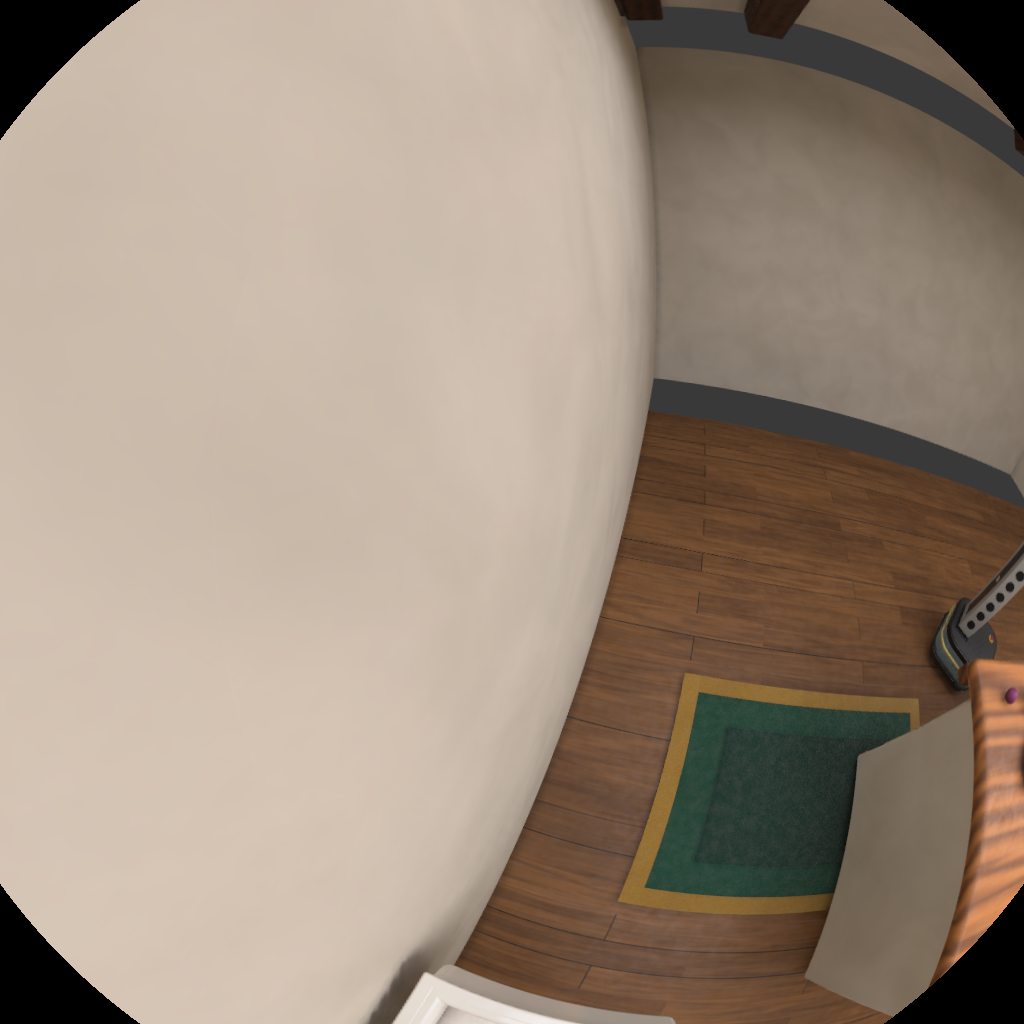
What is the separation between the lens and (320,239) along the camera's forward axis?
13.4 centimetres

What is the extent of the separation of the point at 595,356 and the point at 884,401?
382.2 cm

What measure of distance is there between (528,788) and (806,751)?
1233mm

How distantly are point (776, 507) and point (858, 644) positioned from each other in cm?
102.8

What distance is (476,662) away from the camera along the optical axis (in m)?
0.411

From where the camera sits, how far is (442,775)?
0.370 m

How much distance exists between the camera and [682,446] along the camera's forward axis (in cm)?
257.9

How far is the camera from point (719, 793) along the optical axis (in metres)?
1.070

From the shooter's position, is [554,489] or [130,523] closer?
[130,523]

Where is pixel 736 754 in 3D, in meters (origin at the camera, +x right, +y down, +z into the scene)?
(0.931, 1.005, 1.165)

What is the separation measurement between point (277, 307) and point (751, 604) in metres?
2.096

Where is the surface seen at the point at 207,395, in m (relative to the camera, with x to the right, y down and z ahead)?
(-0.117, -0.045, 0.109)

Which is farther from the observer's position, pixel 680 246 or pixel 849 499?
pixel 680 246

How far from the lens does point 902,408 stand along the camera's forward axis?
7.266ft

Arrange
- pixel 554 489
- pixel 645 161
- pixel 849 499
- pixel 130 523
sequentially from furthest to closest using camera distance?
pixel 849 499
pixel 645 161
pixel 554 489
pixel 130 523

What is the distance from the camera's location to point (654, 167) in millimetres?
1944

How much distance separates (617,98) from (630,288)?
0.731 metres

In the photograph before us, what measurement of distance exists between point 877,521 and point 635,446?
1905 millimetres

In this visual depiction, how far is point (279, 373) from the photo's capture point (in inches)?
5.46

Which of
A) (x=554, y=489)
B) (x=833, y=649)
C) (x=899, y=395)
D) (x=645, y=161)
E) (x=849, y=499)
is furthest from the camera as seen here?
(x=899, y=395)

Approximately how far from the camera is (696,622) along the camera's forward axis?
1.654m

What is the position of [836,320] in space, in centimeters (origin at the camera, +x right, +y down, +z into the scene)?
(276.9, -163.4, 212.2)

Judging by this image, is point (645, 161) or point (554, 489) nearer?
point (554, 489)
